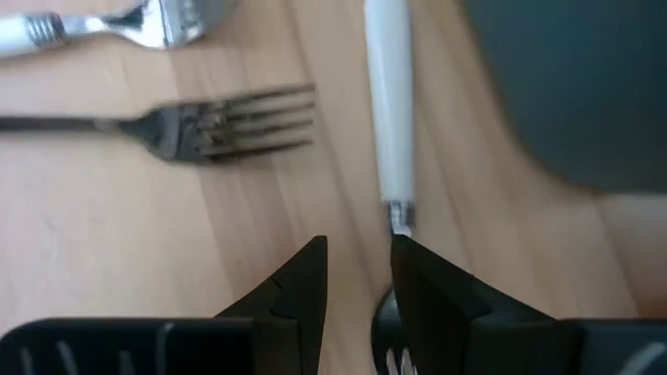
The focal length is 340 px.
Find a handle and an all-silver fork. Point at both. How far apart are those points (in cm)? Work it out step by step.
Handle: at (394, 73), depth: about 12.7 cm
All-silver fork: at (246, 125), depth: about 13.2 cm
Offset across the image: about 6.0 cm
Depth offset = 13.2 - 12.7 = 0.5 cm
Distance = sqrt(offset across the image^2 + depth offset^2) = sqrt(6.0^2 + 0.5^2) = 6.0 cm
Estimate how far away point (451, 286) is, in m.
0.069
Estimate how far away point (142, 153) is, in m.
0.129
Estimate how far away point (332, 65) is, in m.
0.137
